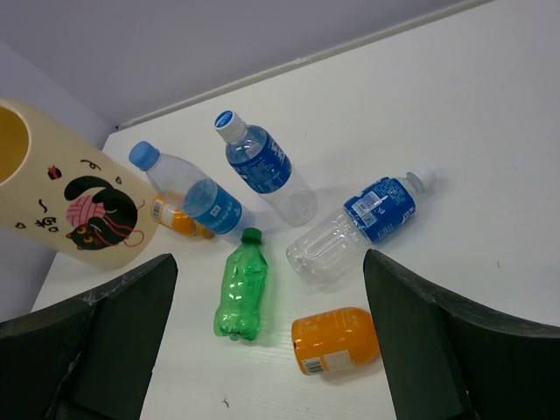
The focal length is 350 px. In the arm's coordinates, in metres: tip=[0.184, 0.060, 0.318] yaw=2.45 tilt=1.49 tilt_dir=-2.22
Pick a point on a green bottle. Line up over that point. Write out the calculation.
Green bottle: at (238, 315)
Going straight down, the gripper lands at: (409, 369)
Error right in the picture ≈ -0.187 m
Error up in the picture ≈ 0.072 m
Picture right, in the arm's axes = (cos(yaw), sin(yaw)) = (cos(2.45), sin(2.45)) = (-0.770, 0.638)
Picture up, in the arm's axes = (-sin(yaw), cos(yaw)) = (-0.638, -0.770)
Move = error right * picture right + error up * picture up = -0.187 * (-0.770, 0.638) + 0.072 * (-0.638, -0.770) = (0.098, -0.175) m
New position = tip + move = (0.184, 0.060) + (0.098, -0.175) = (0.282, -0.115) m
Distance to move = sqrt(0.098^2 + (-0.175)^2) = 0.201 m
Lined up already (within 0.02 m)? 0.201 >= 0.02, so no
